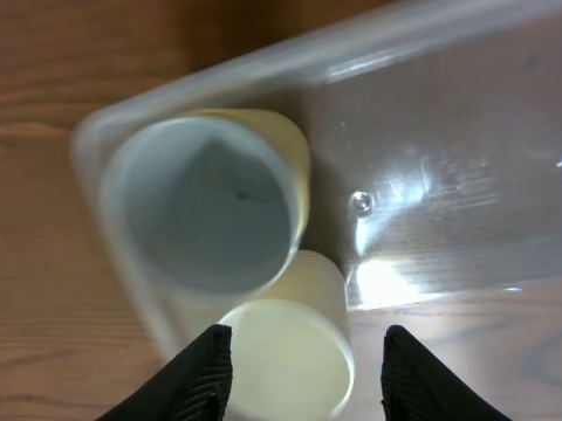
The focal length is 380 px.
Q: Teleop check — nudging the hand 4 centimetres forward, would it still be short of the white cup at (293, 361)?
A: Yes
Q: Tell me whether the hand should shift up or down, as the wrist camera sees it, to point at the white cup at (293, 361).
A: Down
